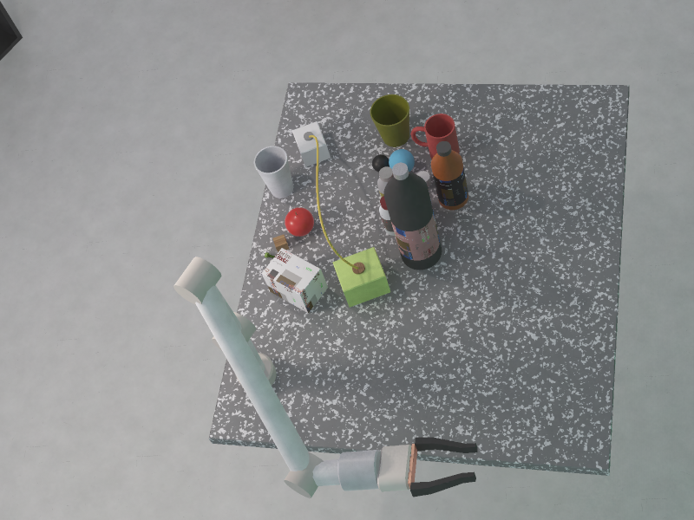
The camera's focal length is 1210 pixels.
the box at (x=295, y=280) breadth:
0.13 metres.
measured distance the bottle at (x=412, y=218) to the ball at (x=402, y=158):
0.29 metres.
measured depth of the ball at (x=402, y=158):
2.65 metres.
